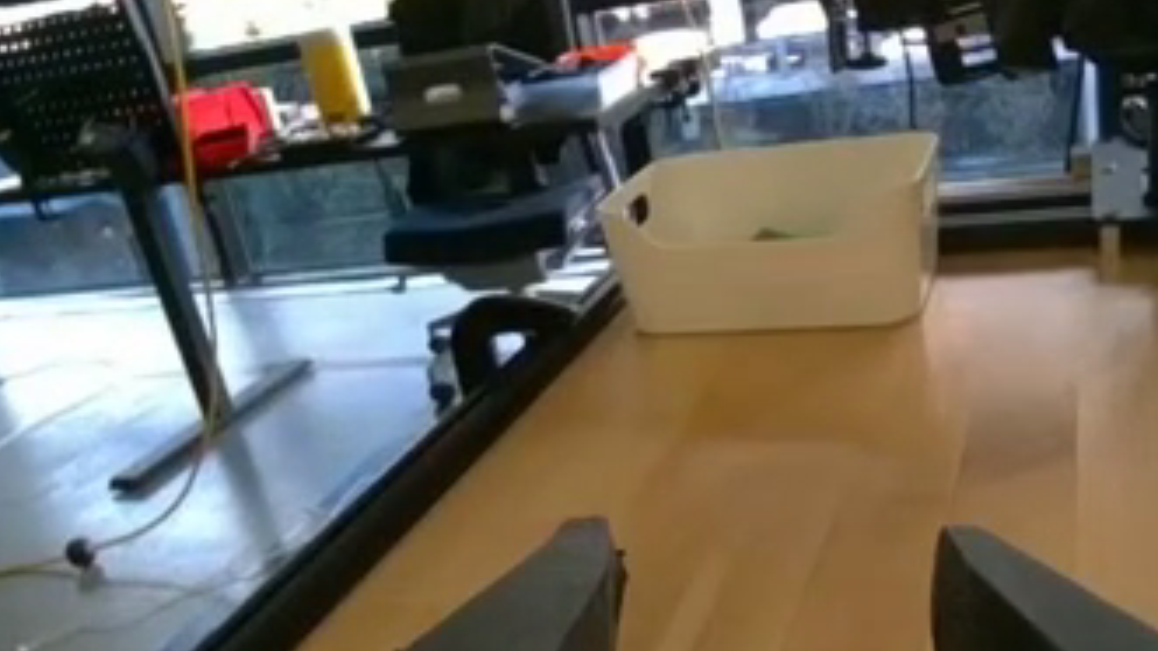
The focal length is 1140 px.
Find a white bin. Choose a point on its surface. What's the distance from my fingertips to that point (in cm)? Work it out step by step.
Where the fingertips would meet: at (780, 578), depth: about 11.0 cm
White bin: at (753, 260), depth: about 67.0 cm
Ahead = object depth - fingertip depth = 67.0 - 11.0 = 56.0 cm
Right of the fingertips: about 3.6 cm
Down from the fingertips: about -8.9 cm
Straight-line distance = sqrt(ahead^2 + right^2 + down^2) = sqrt(56.0^2 + 3.6^2 + (-8.9)^2) = 56.8 cm
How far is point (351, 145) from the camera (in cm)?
225.0
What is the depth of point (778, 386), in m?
0.615
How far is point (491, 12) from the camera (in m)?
2.486
